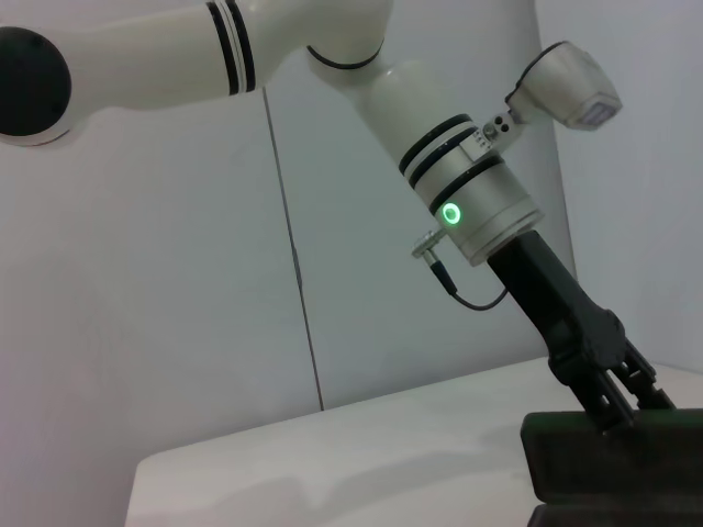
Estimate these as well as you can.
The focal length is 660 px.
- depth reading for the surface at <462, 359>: 91 centimetres
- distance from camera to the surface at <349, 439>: 73 centimetres
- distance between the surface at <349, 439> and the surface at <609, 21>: 55 centimetres
